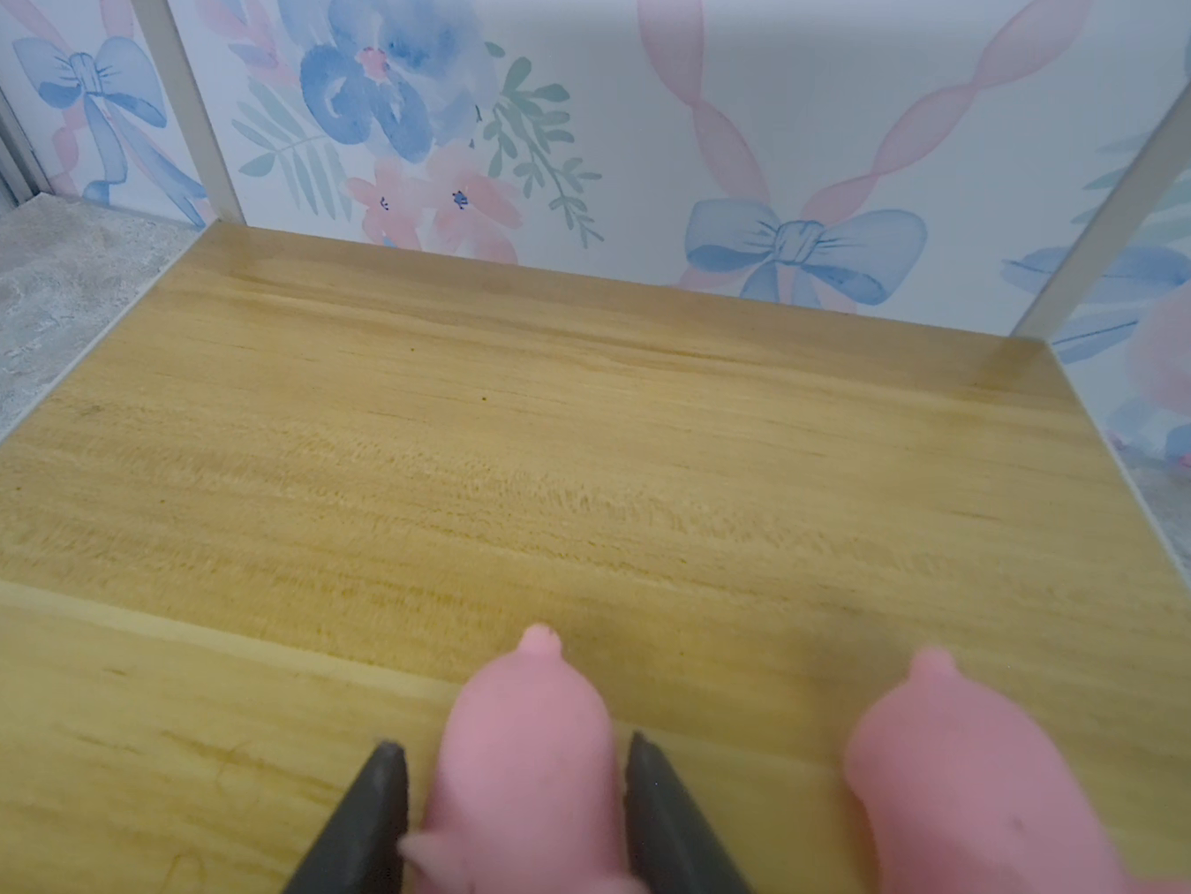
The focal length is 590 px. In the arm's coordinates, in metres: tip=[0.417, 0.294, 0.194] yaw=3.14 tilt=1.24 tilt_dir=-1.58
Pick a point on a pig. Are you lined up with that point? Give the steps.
Pig: pixel (521, 789)
Where the gripper would land if lowered vertically: (508, 774)
Offset right in the image ≈ 0.002 m
Offset up in the image ≈ -0.005 m
Image right, in the arm's axes = (cos(yaw), sin(yaw)) = (cos(3.14), sin(3.14)) = (-1.000, 0.002)
Image up, in the arm's axes = (-sin(yaw), cos(yaw)) = (-0.002, -1.000)
Move = offset right × image right + offset up × image up = 0.002 × (-1.000, 0.002) + (-0.005) × (-0.002, -1.000) = (-0.002, 0.005) m
New position = tip + move = (0.417, 0.294) + (-0.002, 0.005) = (0.415, 0.299) m
Distance to move = √((-0.002)² + 0.005²) = 0.005 m
Lined up (within 0.02 m)? 0.005 < 0.02, so yes
